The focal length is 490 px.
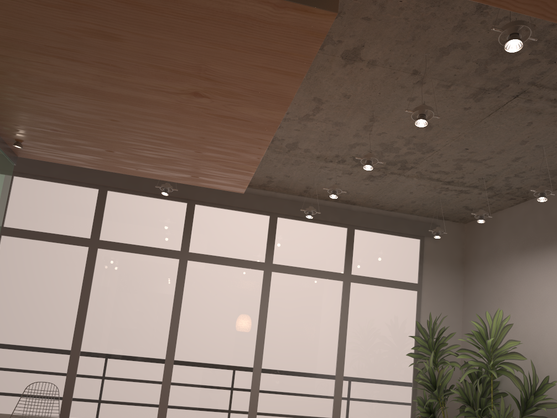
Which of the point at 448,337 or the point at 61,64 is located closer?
the point at 61,64

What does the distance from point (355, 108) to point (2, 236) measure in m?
4.07

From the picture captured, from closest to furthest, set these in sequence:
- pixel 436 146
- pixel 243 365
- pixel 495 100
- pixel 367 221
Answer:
pixel 495 100 < pixel 436 146 < pixel 243 365 < pixel 367 221

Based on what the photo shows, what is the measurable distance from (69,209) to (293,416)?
11.6 feet

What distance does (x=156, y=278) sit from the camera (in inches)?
221

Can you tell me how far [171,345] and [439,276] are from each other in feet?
11.6

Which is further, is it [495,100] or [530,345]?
[530,345]

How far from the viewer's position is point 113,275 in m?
5.51

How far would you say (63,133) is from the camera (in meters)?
2.93

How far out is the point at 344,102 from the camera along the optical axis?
383 centimetres

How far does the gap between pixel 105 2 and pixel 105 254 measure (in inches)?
166

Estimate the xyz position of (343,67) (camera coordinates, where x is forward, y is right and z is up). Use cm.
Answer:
(339, 43, 94)

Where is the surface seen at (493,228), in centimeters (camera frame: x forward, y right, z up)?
(603, 265, -24)

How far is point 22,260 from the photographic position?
5346 mm

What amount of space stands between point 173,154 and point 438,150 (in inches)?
100

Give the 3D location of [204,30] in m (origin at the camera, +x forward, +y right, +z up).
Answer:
(1.84, -0.27, 0.64)

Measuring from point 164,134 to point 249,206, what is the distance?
326cm

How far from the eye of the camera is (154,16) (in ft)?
5.89

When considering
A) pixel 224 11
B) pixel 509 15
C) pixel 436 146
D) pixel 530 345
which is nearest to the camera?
pixel 224 11

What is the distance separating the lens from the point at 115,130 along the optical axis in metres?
2.81

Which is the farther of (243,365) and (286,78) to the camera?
(243,365)

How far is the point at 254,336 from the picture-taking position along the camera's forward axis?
567 centimetres

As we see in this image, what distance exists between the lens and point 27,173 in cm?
557
